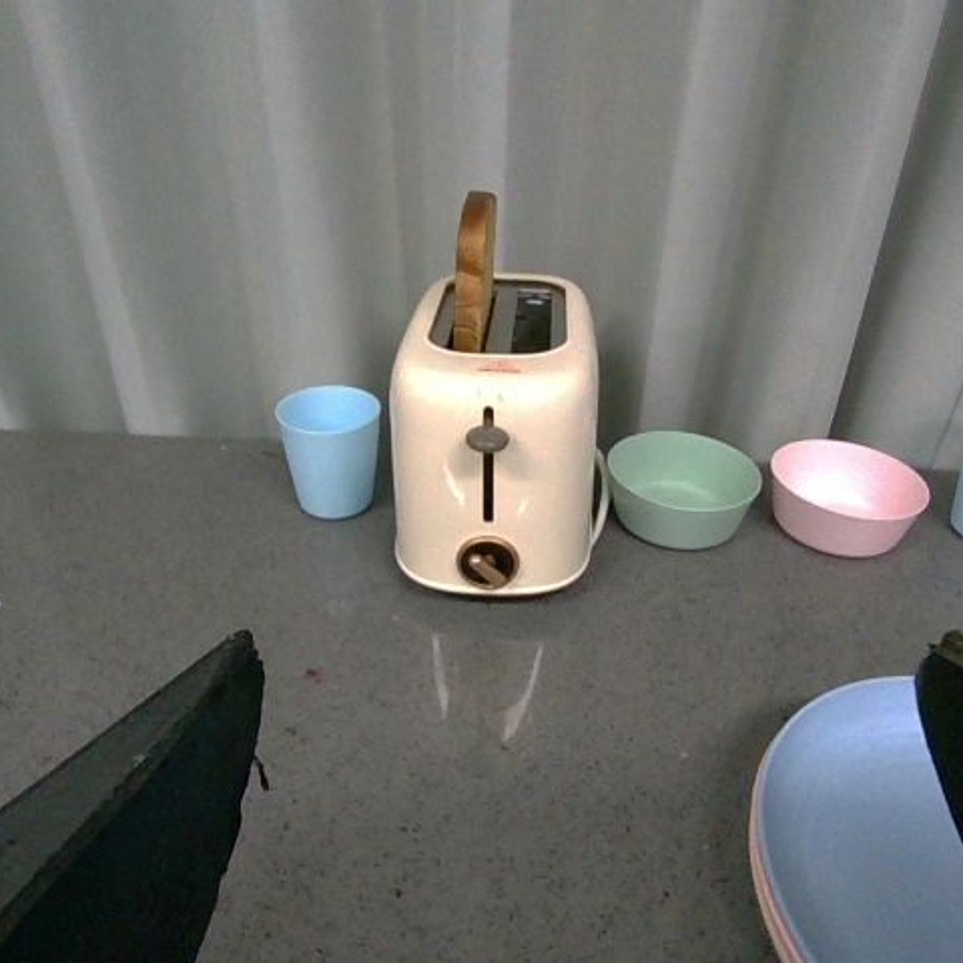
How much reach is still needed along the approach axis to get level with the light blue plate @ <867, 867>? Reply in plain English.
The light blue plate @ <867, 867> is 16.2 cm ahead.
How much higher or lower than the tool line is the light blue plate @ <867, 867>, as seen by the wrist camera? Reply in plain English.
Moving 27.6 cm down aligns it.
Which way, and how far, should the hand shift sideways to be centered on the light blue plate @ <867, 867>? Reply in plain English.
15.9 cm right, more or less.
